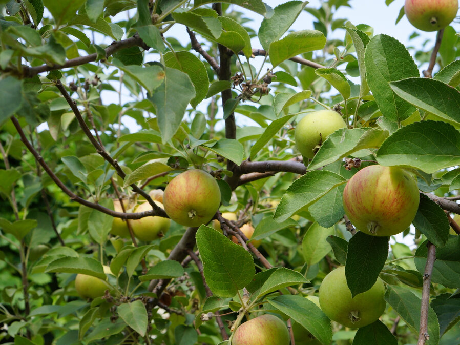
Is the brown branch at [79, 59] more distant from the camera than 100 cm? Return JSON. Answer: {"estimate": false}
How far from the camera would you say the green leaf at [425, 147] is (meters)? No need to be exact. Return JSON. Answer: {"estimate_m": 0.52}
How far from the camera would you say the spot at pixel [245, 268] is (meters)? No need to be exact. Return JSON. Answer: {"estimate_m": 0.65}
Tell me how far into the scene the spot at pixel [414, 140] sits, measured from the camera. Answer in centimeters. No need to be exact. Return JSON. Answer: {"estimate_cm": 52}
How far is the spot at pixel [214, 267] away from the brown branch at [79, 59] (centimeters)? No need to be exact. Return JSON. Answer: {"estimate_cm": 21}
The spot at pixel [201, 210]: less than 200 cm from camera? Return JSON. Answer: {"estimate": true}
